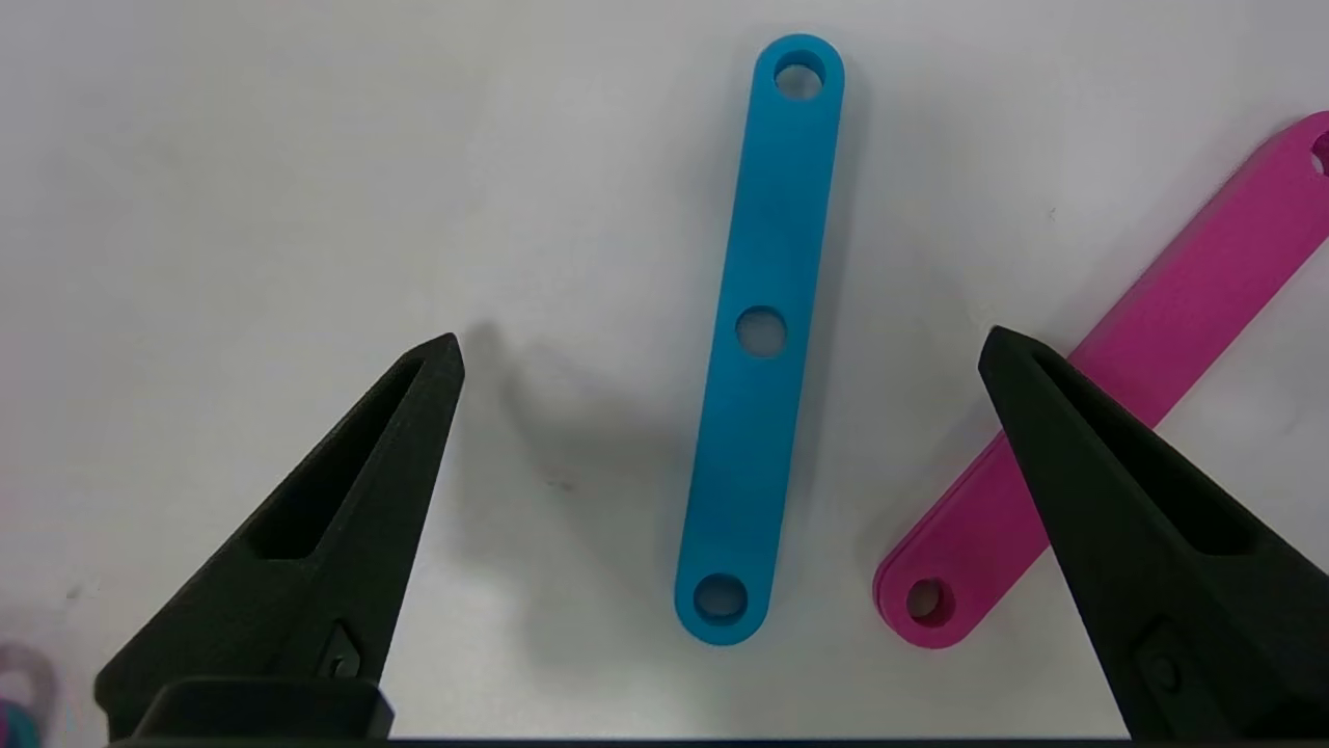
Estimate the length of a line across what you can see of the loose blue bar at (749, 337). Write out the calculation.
Real span ≈ 1.8 cm
Edges: (713, 332), (807, 347)
Span in pixels = √((807 − 713)² + (347 − 332)²) = 95 px
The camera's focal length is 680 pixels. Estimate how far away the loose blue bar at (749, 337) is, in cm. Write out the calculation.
Depth = focal length × real span / span in pixels = 680 × 1.8 / 95 = 12.9 cm
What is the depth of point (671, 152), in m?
0.140
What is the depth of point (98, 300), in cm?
14.3
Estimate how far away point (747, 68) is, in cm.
14.1
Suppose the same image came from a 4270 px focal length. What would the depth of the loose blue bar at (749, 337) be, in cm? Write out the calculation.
Depth = focal length × real span / span in pixels = 4270 × 1.8 / 95 = 80.9 cm
